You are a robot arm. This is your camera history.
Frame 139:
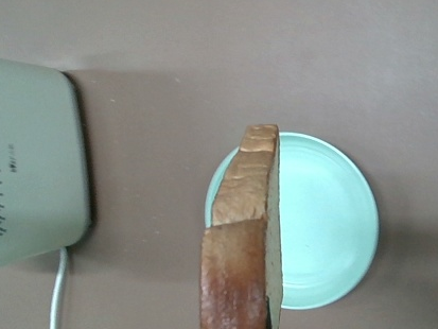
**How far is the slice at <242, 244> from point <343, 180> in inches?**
13.4 in

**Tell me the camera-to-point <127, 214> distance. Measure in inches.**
22.9 in

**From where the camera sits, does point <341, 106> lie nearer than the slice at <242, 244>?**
No

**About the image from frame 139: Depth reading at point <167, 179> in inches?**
21.5 in

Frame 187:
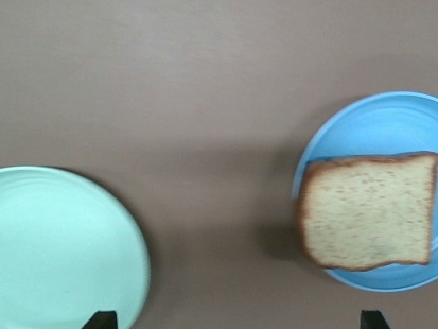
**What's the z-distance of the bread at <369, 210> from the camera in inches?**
14.8 in

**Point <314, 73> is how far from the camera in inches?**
15.0 in

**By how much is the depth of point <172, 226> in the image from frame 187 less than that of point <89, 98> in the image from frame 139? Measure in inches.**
6.9 in

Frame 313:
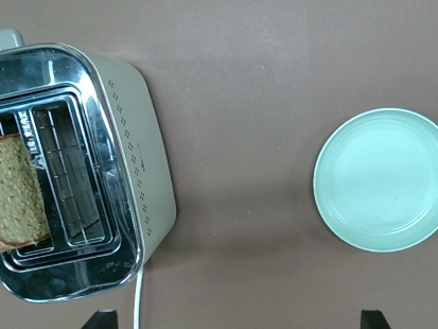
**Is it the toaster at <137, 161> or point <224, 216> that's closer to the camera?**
The toaster at <137, 161>

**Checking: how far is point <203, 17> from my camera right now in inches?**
21.6 in

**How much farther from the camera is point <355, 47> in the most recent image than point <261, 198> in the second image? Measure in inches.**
4.9 in

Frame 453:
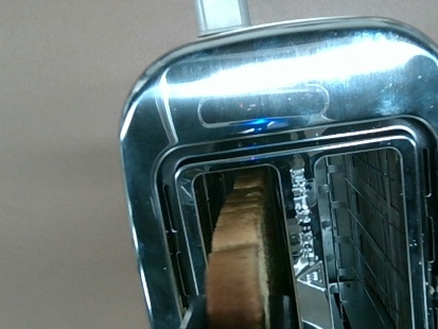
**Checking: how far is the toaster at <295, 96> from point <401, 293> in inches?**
4.1 in

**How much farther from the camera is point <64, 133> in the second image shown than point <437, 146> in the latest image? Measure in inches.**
9.5 in

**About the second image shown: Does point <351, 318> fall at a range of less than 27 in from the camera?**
Yes

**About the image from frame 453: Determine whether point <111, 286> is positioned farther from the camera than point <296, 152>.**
Yes

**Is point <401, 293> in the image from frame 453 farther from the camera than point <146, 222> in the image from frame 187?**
No

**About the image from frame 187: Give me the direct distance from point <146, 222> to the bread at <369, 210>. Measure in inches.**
8.5 in

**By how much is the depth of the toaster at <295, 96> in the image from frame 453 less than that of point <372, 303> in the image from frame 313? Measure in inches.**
16.7 in

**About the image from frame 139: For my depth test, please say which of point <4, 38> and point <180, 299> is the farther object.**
Point <4, 38>

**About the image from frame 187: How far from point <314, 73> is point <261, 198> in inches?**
5.2 in

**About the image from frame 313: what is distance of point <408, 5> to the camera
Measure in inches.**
20.3 in

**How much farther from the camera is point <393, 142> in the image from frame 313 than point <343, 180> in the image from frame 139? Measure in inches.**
4.1 in

